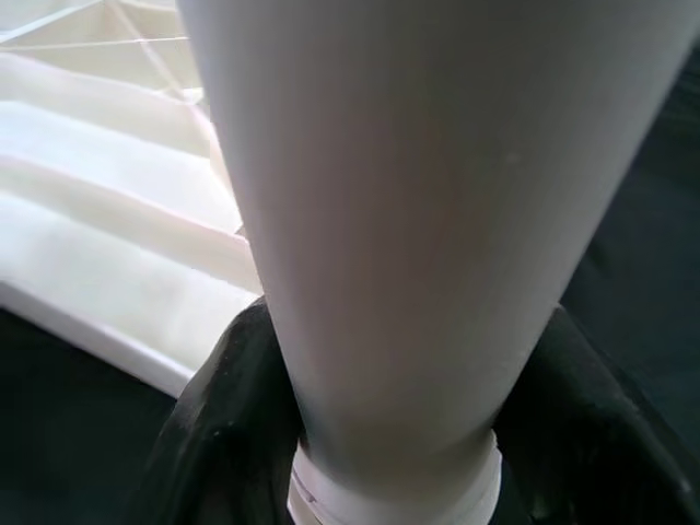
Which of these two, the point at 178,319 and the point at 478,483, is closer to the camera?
the point at 478,483

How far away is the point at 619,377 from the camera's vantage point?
5.9 cm

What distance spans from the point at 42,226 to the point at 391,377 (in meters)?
0.232

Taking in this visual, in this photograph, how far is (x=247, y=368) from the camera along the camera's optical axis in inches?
2.42

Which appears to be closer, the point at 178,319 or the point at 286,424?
the point at 286,424

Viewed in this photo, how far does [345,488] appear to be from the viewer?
74 millimetres

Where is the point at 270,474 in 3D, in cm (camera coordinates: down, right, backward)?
(2.9, -1.1, -6.0)

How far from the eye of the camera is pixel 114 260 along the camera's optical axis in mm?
214

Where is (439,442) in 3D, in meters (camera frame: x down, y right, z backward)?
(0.026, 0.013, -0.063)

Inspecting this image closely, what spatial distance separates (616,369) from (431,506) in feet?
0.129

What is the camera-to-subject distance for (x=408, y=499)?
7.4 cm

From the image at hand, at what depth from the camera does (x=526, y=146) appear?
43 millimetres

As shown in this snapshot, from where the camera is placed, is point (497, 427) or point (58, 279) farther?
point (58, 279)

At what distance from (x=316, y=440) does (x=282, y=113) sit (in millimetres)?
49

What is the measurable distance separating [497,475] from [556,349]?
0.126ft

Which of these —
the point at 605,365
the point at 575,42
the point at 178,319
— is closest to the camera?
the point at 575,42

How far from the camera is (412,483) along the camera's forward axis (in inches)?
2.77

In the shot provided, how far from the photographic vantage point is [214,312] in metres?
0.195

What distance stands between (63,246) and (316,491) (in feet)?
0.636

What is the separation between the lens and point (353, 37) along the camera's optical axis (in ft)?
0.125

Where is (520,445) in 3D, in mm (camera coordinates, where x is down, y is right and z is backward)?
(27, 25, -64)

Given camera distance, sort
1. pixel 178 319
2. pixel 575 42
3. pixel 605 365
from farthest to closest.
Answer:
pixel 178 319 > pixel 605 365 > pixel 575 42
